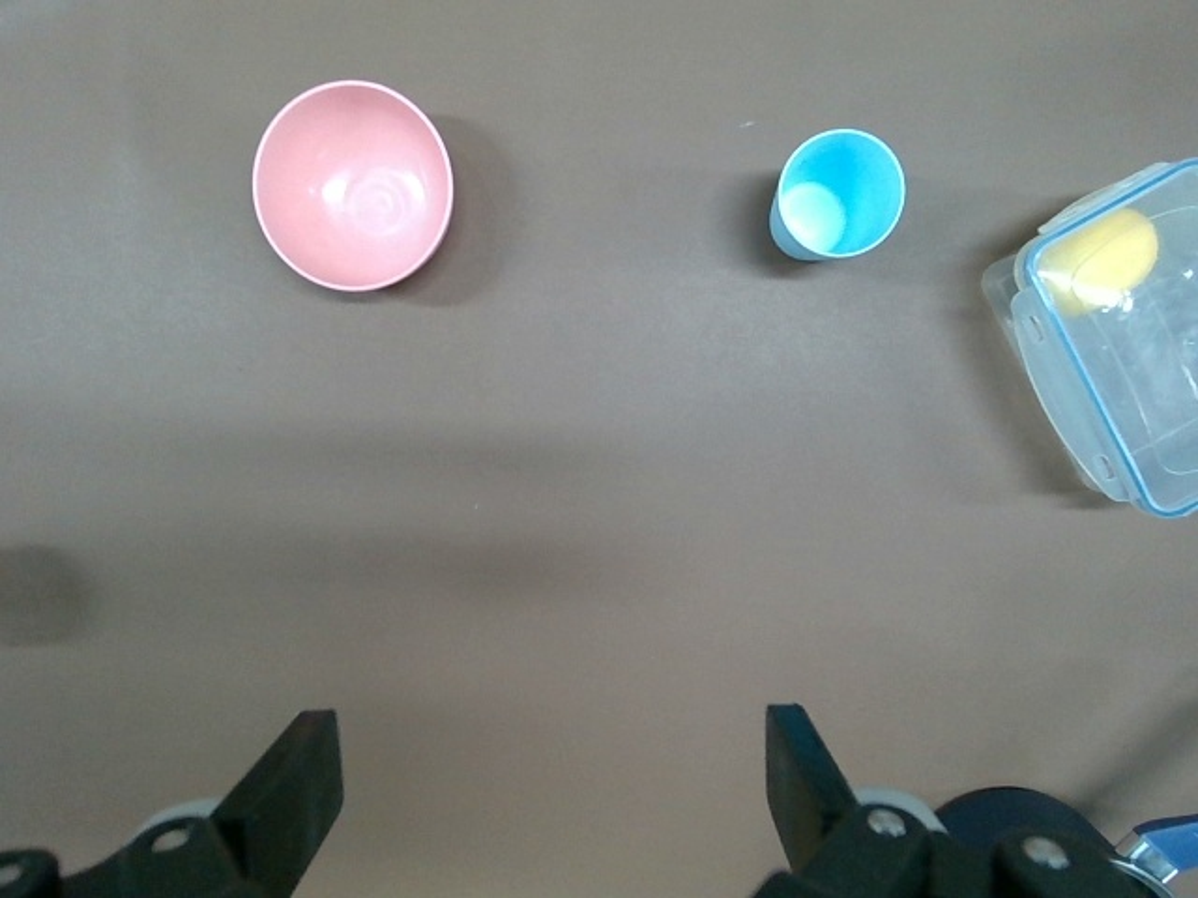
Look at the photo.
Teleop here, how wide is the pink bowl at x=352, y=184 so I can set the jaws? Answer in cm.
13.4 cm
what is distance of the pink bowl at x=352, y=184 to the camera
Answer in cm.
51.4 cm
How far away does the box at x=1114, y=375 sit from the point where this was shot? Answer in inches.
18.6 in
